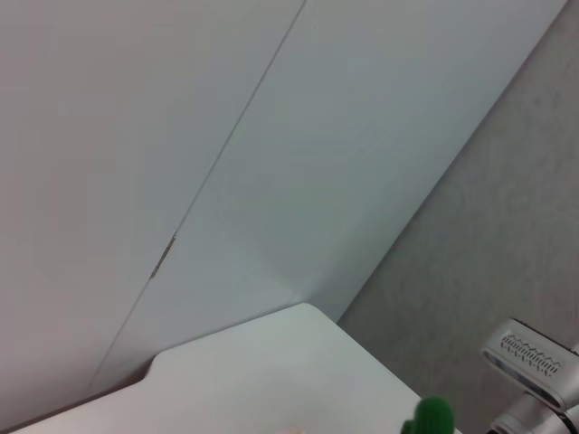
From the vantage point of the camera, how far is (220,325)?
67.3 centimetres

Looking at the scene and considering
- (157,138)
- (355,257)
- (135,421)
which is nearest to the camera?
(157,138)

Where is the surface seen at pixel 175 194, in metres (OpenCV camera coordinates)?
(-0.085, -0.019, 0.433)

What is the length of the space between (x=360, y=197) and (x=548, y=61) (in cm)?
49.5

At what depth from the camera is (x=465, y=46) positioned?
0.73m

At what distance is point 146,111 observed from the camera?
0.35 meters

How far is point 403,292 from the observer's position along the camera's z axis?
3.863 feet

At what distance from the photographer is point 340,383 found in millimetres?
734

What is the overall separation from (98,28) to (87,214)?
130 millimetres

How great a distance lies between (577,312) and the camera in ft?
3.32

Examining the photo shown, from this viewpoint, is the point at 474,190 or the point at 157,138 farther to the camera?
the point at 474,190

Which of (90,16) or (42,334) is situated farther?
(42,334)

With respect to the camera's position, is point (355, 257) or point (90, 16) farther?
point (355, 257)

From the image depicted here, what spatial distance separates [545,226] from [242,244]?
0.69 meters

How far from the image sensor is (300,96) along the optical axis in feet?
1.60

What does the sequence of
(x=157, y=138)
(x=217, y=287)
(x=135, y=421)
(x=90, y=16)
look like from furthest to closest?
(x=217, y=287) > (x=135, y=421) > (x=157, y=138) > (x=90, y=16)

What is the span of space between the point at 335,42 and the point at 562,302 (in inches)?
30.77

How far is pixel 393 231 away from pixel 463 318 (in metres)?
0.23

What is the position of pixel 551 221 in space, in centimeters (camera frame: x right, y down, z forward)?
(49.1, 0.3, 102.1)

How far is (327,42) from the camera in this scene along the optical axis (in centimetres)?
46.8

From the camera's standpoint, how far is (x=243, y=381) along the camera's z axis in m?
0.62

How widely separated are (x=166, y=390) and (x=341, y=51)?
359mm

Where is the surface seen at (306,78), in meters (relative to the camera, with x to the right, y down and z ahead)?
(0.020, -0.122, 0.475)
